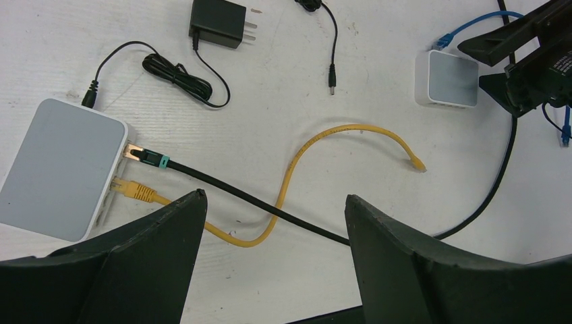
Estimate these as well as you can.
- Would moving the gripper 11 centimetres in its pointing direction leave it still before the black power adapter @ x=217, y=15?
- yes
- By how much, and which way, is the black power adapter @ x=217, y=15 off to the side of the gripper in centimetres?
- left by 5.9 centimetres
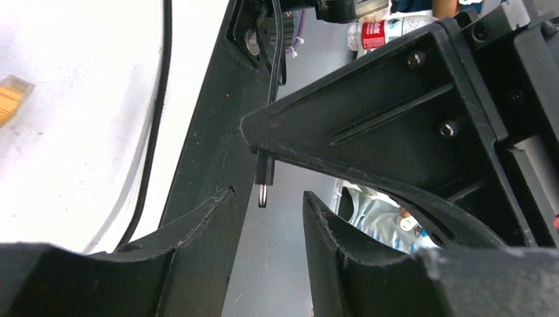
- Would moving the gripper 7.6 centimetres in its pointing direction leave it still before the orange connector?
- no
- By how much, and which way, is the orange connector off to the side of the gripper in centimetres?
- left by 14.0 centimetres
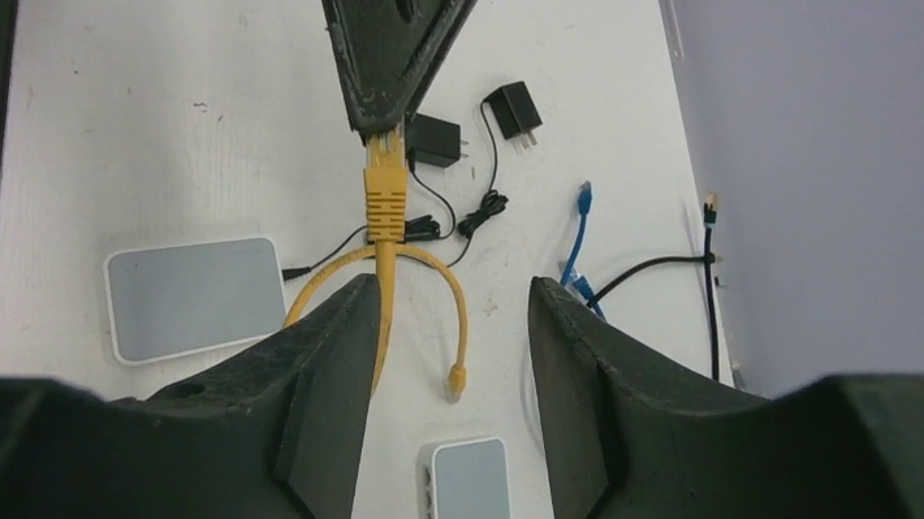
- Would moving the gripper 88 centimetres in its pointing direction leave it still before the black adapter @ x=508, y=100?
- no
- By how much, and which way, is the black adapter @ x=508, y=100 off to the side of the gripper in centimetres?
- right by 4.6 centimetres
